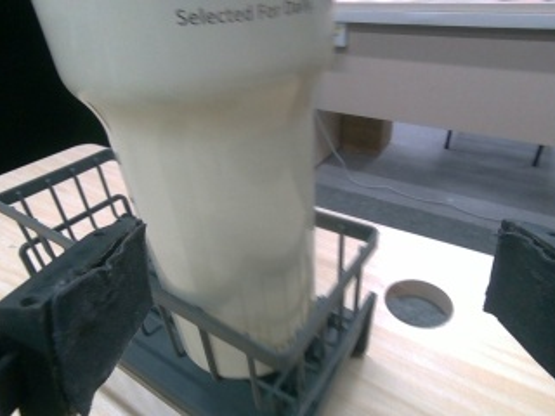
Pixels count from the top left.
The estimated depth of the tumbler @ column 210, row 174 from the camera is 12.5 centimeters.
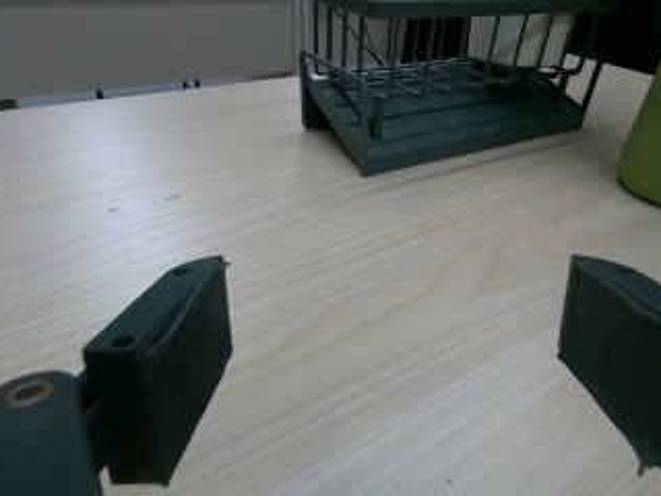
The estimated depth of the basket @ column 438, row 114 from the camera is 33.6 centimeters.
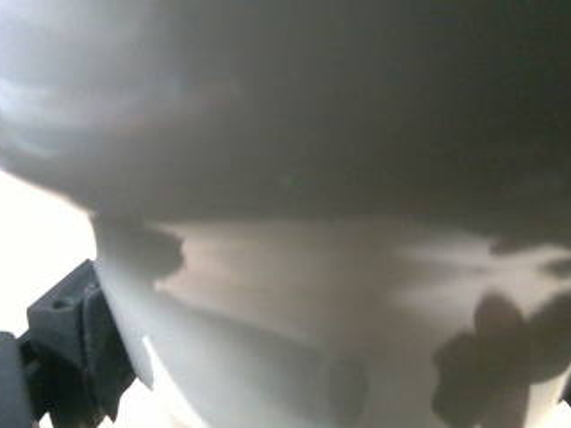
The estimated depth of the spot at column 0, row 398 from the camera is 5.6 centimeters.
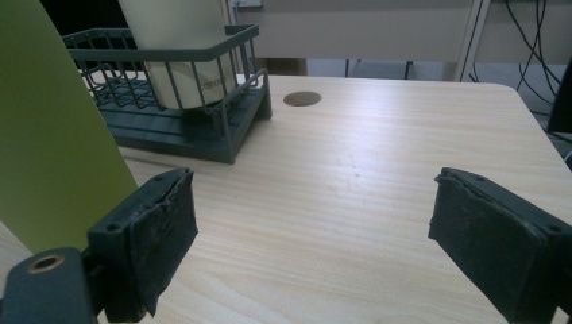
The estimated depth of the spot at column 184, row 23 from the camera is 23.2 centimeters.
